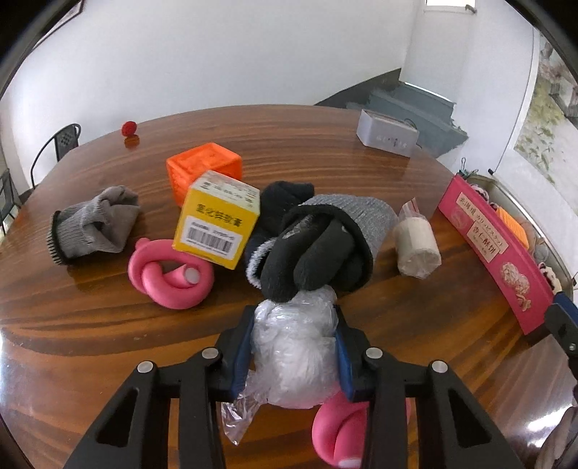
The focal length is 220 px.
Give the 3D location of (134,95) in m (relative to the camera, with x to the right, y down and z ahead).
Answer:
(-1.214, -1.221, 1.042)

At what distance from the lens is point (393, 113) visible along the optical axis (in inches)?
50.70

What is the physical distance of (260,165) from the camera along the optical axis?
0.268 meters

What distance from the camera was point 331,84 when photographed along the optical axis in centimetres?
139.2

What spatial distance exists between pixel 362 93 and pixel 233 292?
203.5 cm

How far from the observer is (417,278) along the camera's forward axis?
6.78 inches

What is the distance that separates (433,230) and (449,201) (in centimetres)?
5.9

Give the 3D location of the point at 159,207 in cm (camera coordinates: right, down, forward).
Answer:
(-14.0, -4.9, 20.1)

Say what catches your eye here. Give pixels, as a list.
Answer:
- clear plastic bag (294, 346)

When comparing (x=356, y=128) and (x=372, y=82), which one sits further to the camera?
(x=372, y=82)

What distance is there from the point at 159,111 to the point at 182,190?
177.0 cm

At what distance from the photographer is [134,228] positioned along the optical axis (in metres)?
0.179

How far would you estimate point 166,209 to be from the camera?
200 millimetres

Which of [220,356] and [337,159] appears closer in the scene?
[220,356]

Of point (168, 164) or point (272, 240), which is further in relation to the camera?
point (168, 164)

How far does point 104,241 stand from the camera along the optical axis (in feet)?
0.443

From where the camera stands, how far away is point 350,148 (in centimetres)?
34.3

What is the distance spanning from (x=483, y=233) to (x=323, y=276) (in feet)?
0.774
